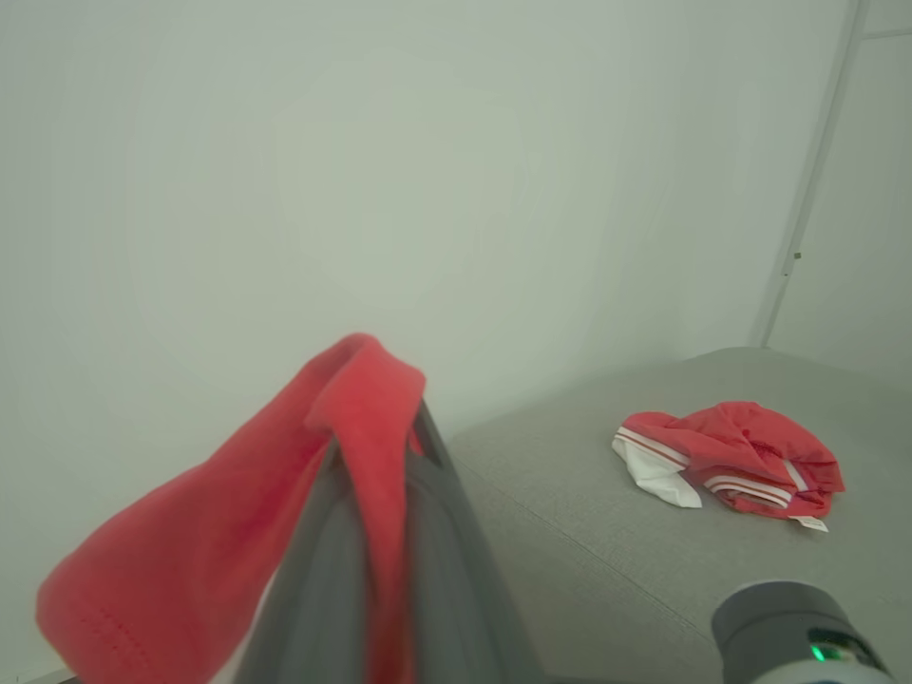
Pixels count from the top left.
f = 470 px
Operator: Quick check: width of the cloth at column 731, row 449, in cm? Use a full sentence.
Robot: The real width of the cloth at column 731, row 449 is roughly 11.6 centimetres.
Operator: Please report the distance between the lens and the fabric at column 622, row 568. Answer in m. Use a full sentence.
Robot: The z-distance from the camera to the fabric at column 622, row 568 is 0.454 metres.
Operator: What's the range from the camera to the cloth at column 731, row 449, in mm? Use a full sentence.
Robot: The z-distance from the camera to the cloth at column 731, row 449 is 485 millimetres.
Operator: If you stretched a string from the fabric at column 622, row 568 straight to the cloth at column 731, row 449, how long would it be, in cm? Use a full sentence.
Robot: The distance from the fabric at column 622, row 568 to the cloth at column 731, row 449 is 17.6 centimetres.
